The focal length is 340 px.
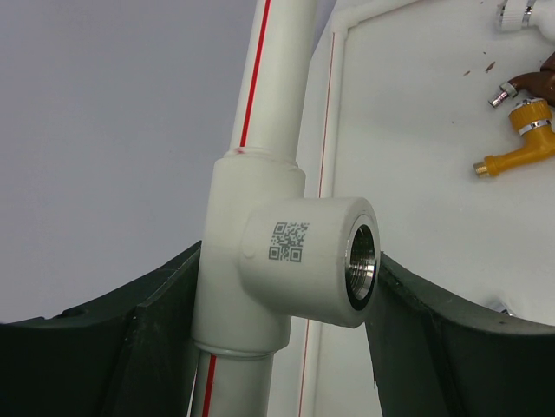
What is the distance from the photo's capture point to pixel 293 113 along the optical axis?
0.126 meters

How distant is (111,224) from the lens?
0.493 m

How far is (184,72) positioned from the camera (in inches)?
19.40

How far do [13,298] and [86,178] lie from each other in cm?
17.9

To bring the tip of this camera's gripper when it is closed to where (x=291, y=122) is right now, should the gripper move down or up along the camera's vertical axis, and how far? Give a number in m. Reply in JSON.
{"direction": "up", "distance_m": 0.051}

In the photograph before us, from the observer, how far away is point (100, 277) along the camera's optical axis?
50.7cm

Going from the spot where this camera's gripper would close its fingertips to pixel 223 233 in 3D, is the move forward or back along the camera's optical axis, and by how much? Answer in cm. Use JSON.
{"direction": "back", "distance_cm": 3.7}

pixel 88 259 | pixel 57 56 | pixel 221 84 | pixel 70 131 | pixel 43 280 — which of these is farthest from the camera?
pixel 221 84

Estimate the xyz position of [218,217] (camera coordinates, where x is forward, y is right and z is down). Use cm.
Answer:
(11.4, -2.1, 0.3)

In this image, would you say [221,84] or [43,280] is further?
[221,84]

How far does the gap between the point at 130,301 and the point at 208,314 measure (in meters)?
0.032

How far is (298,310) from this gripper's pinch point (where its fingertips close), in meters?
0.049

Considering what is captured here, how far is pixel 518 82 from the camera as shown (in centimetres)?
40.4

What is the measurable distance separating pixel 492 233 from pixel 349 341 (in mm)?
234

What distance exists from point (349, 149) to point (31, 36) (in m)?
0.428

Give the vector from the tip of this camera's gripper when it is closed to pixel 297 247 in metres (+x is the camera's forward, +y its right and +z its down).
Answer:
(-0.052, 0.003, -0.008)

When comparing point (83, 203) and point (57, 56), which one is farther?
point (83, 203)

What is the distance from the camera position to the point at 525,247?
0.378m

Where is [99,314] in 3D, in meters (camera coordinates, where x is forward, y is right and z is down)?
(0.073, -0.040, 0.023)

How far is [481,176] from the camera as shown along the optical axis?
41.8cm

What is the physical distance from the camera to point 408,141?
48.7 centimetres

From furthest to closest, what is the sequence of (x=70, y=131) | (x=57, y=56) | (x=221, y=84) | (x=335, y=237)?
(x=221, y=84)
(x=70, y=131)
(x=57, y=56)
(x=335, y=237)

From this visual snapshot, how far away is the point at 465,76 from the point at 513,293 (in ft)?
0.945

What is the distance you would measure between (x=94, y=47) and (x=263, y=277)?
43.0cm

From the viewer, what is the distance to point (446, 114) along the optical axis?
464 mm

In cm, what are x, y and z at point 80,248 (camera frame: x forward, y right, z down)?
(47.1, -28.3, 5.5)

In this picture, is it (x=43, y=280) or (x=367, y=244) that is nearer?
(x=367, y=244)
